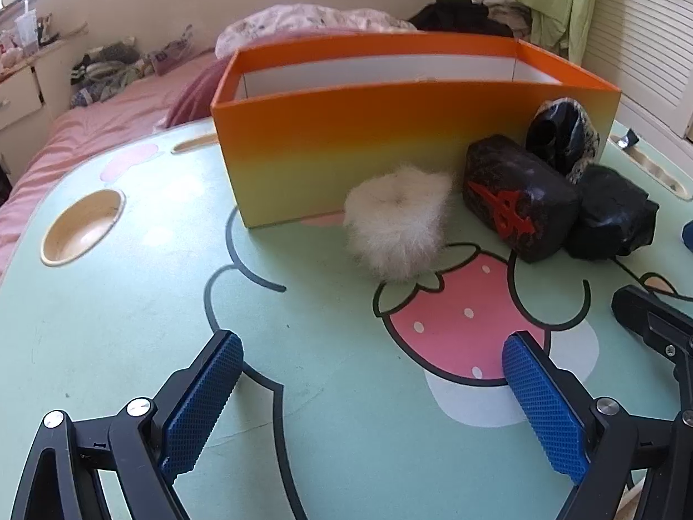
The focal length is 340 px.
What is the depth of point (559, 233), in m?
0.14
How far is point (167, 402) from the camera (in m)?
0.07
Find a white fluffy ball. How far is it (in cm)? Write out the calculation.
Position in the image: (397, 222)
Edges: (343, 216), (445, 229)
Size in the image = sqrt((445 - 343)**2 + (229 - 216)**2) = 103 px
True size ~ 4.2 cm
Distance from the camera = focal length * true size / size in the image = 340 * 4.2 / 103 = 13.9 cm
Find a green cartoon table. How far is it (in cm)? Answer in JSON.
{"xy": [111, 313], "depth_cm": 13.0}
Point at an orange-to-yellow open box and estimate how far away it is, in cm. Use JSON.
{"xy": [372, 130], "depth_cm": 14.6}
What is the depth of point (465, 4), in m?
1.00
